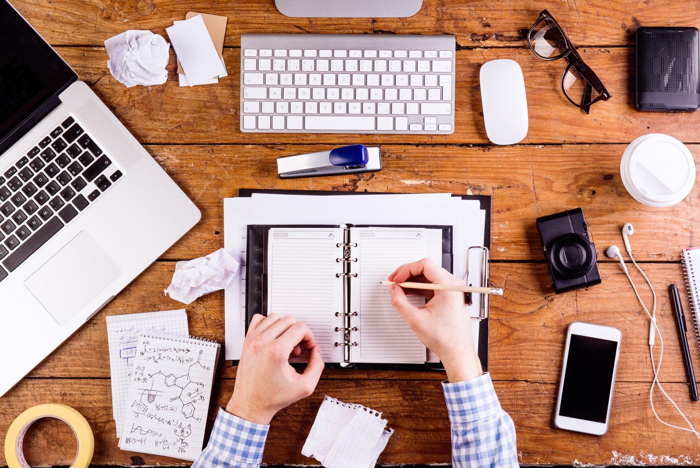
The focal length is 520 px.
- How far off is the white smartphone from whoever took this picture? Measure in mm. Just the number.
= 672
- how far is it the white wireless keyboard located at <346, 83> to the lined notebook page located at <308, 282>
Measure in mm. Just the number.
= 264
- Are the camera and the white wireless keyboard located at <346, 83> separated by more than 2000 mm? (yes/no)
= no
